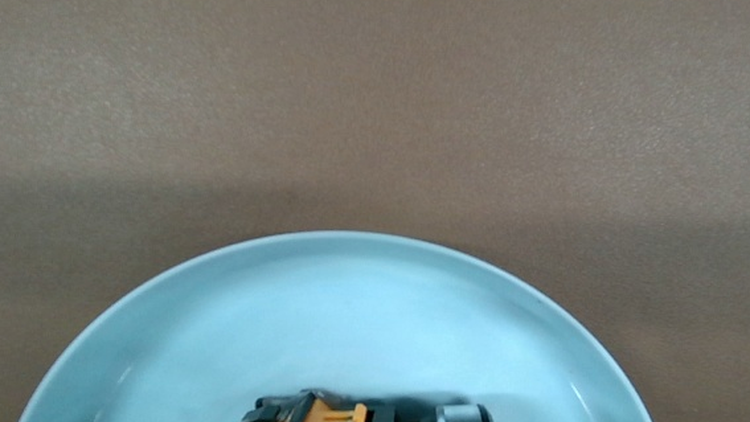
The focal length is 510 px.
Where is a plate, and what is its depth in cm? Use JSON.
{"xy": [138, 375], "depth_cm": 14.8}
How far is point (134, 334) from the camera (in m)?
0.14
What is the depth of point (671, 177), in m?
0.15
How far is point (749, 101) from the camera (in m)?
0.14
